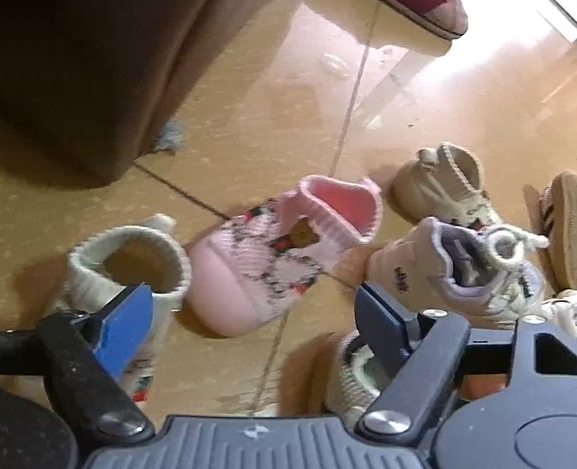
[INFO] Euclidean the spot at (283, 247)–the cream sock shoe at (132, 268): 9.1 centimeters.
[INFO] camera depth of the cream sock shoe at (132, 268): 22.3 centimeters.
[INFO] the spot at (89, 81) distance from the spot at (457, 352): 19.9 centimeters.
